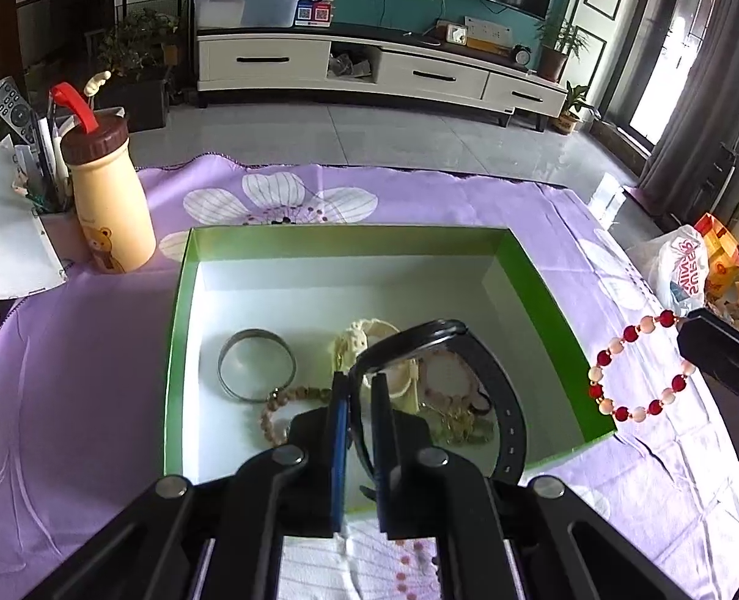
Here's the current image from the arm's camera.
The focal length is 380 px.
> Do you think the surface at (480, 221) or the surface at (298, 285) is closer to the camera? Tell me briefly.
Going with the surface at (298, 285).
> What's the range from the camera to the surface at (419, 45)? Tell me briefly.
I'd say 1.479 m.
> Is the surface at (224, 228) more in the foreground than the surface at (480, 100)? Return a boolean.
True
> So how far away from us is the surface at (173, 29) in this picture? Tell me briefly.
Estimated at 1.202 m.
> Say the depth of the surface at (454, 589). Tell me briefly.
0.047 m from the camera.
